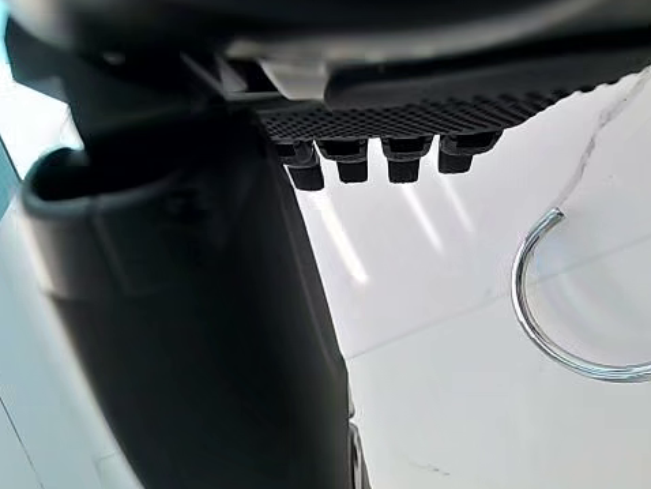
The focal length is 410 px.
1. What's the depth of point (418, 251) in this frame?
25.7 inches.
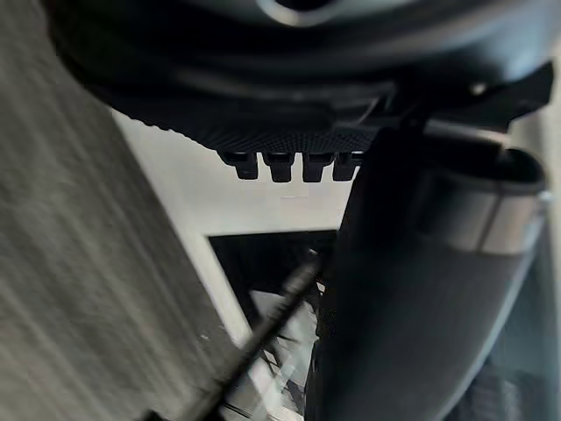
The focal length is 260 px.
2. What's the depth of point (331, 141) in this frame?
2.6 inches.
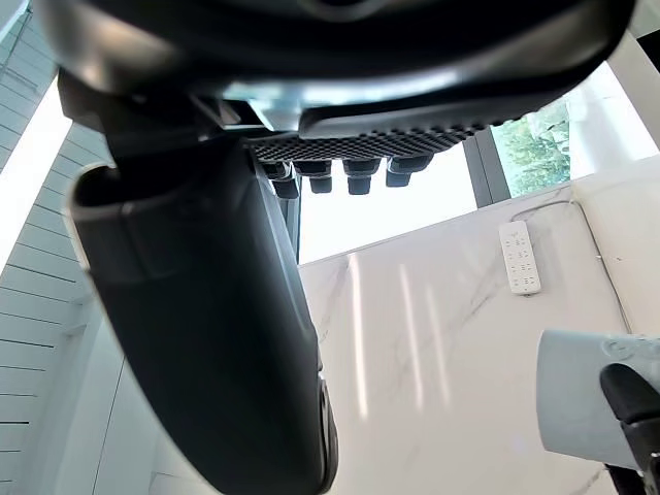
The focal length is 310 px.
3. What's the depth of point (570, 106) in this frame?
25.7 inches.
